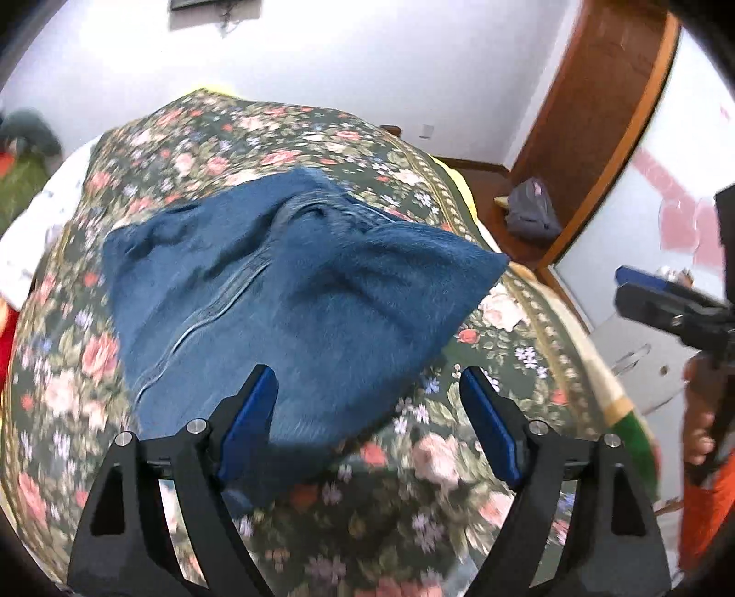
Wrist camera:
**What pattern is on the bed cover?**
Flowers and leaves

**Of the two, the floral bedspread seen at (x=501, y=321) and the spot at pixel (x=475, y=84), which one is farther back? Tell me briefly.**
Looks like the spot at pixel (x=475, y=84).

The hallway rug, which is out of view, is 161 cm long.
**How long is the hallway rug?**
161 cm

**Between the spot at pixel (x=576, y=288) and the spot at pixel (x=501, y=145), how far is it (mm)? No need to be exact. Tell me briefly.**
Around 1358 mm.

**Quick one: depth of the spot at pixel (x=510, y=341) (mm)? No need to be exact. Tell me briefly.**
About 272 mm.

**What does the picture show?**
A gripper with black and blue fingers is over a bed where a piece of blue denim clothing lies on a floral cover, with another gripper held by a hand at the right.

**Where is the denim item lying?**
On a bed

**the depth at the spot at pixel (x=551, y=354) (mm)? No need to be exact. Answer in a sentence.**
I'd say 264 mm.

